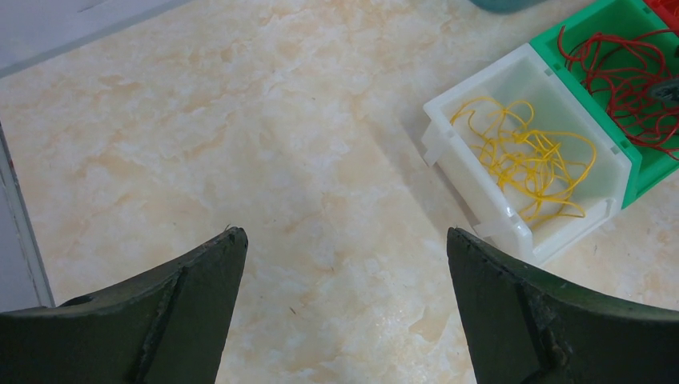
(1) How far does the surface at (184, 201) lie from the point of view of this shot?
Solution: approx. 0.366 metres
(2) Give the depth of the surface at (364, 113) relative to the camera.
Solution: approx. 0.388 metres
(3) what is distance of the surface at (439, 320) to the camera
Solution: approx. 0.339 metres
